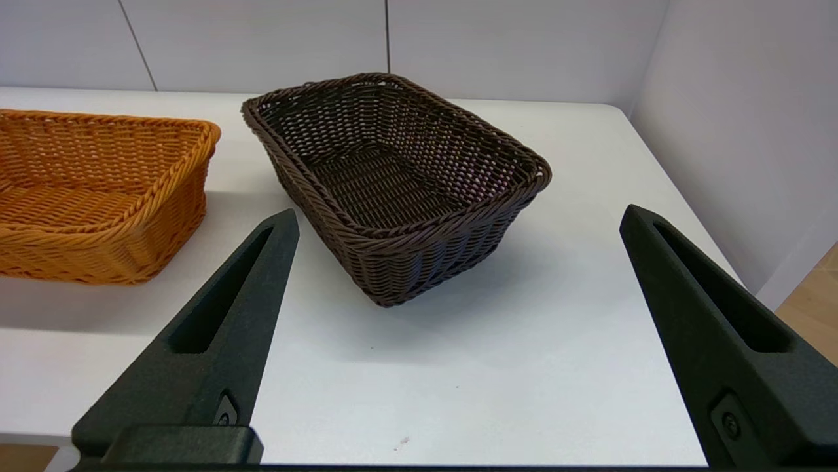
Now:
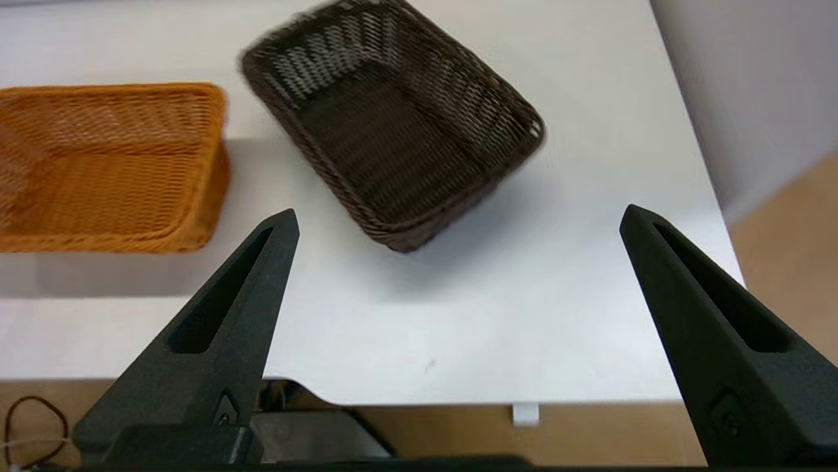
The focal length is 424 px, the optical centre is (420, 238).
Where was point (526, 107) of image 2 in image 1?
[528, 154]
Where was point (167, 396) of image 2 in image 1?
on the gripper
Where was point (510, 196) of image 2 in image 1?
[508, 262]
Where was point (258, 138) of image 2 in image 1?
[243, 192]
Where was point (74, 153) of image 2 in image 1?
[38, 185]
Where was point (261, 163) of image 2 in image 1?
[238, 212]
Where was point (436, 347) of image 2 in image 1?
[411, 418]
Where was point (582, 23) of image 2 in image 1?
[577, 135]
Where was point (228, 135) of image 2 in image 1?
[211, 187]
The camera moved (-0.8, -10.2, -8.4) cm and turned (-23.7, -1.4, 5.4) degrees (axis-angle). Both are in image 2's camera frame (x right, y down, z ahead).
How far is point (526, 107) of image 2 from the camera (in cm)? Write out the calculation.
Same point in image 1: (528, 154)
Lens distortion: small
Corrected for the turn = (528, 154) rotated by (23.7, 1.4, -5.4) degrees = (543, -73)
Disparity in y = -73 − 107 = -180 px
Pixels from centre = -73 − 238 = -311 px
Depth = (focal length × move down − pixels from centre × move ahead) / disparity = (424 × (-10.2) − (-311) × (-8.4)) / (-180) = (-4324.8 − 2612.4) / (-180) = -6937.2 / (-180) = 38.5 cm
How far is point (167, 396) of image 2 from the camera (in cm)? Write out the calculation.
Same point in image 1: it moves with the camera, so can't triangulate
Estimated depth ≈ 6.8 cm
